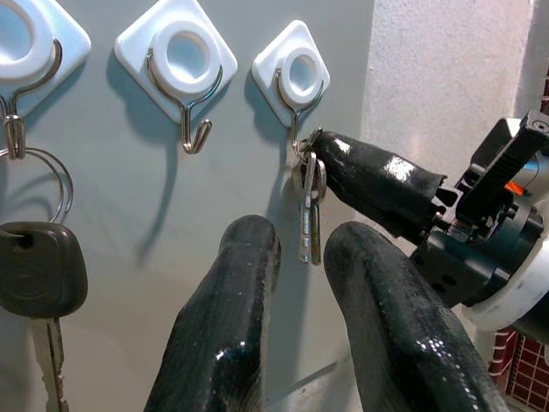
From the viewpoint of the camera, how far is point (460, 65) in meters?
0.302

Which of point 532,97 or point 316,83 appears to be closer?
point 316,83

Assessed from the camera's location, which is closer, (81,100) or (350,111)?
(81,100)

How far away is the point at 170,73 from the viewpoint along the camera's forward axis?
5.49 inches

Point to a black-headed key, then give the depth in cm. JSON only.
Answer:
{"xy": [32, 268], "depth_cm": 11.5}

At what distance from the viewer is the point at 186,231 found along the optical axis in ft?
0.545

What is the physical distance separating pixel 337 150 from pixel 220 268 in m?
0.114

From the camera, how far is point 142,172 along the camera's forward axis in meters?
0.148

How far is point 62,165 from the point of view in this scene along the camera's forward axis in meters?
0.129

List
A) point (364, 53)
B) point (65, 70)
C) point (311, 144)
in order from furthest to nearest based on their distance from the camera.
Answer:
point (364, 53)
point (311, 144)
point (65, 70)

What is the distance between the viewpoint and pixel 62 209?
0.434ft

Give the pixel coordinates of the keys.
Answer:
[309,207]

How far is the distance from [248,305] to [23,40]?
11.3cm

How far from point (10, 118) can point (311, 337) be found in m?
0.207

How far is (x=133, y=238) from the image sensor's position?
0.496 ft

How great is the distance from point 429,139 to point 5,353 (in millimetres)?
300

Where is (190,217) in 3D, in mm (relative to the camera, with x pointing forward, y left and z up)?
(166, 39, -6)

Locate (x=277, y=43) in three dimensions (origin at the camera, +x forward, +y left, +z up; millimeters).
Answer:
(172, -1, 79)

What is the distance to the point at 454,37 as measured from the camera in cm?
28.6
